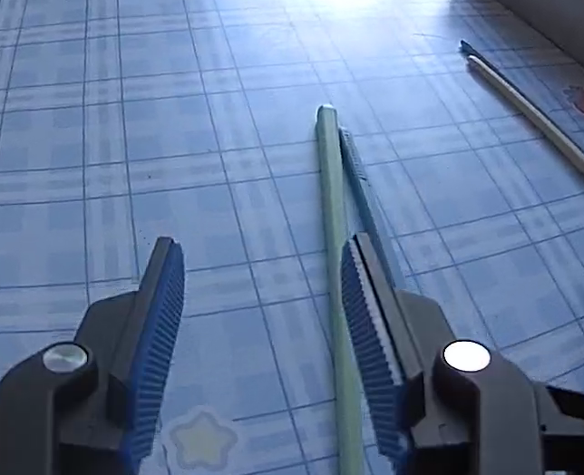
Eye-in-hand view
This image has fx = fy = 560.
Please compute the straight-line distance between the spot at x=362, y=160 and the spot at x=415, y=101. [centimetres]
=> 4.9cm
Please compute the straight-line distance between the spot at x=284, y=417 and the spot at x=76, y=119. [centimetres]
=> 14.0cm
Please compute the straight-line distance between the spot at x=567, y=265 and the spot at x=211, y=334. [centimetres]
=> 12.9cm
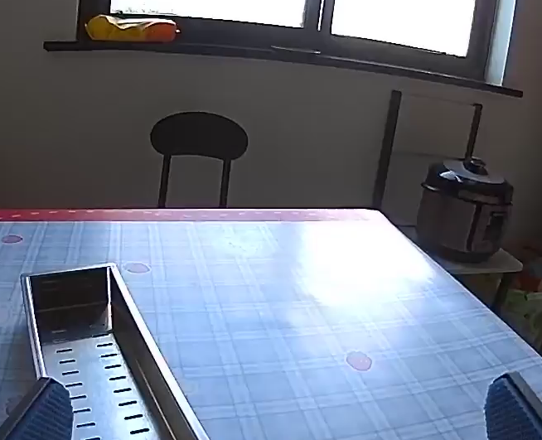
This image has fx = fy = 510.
Please compute the straight-line distance between the spot at x=424, y=428 and the spot at x=257, y=104. [centimetres]
=> 120.8cm
Please compute the straight-line distance between the spot at x=533, y=38 and the spot at x=255, y=194. [centimetres]
=> 117.3cm
Please compute the straight-line distance between the spot at x=456, y=131 and the spot at x=392, y=423. [centimetres]
=> 148.8cm
